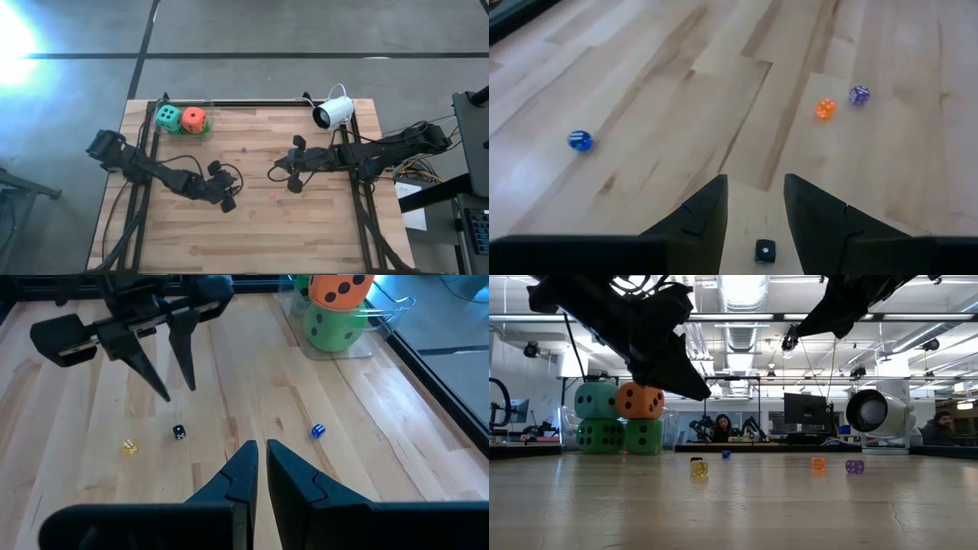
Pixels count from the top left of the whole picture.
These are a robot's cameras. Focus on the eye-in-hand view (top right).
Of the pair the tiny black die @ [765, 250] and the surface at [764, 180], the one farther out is the surface at [764, 180].
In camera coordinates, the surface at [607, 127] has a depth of 9.6 inches.
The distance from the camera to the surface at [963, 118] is 9.3 inches.
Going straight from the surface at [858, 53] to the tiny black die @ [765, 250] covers 10.0 inches.
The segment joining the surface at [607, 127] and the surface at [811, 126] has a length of 7.8 inches.
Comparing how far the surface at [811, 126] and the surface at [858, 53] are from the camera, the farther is the surface at [858, 53].
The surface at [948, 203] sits 7.5 inches from the camera.
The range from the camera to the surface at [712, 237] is 2.6 inches.
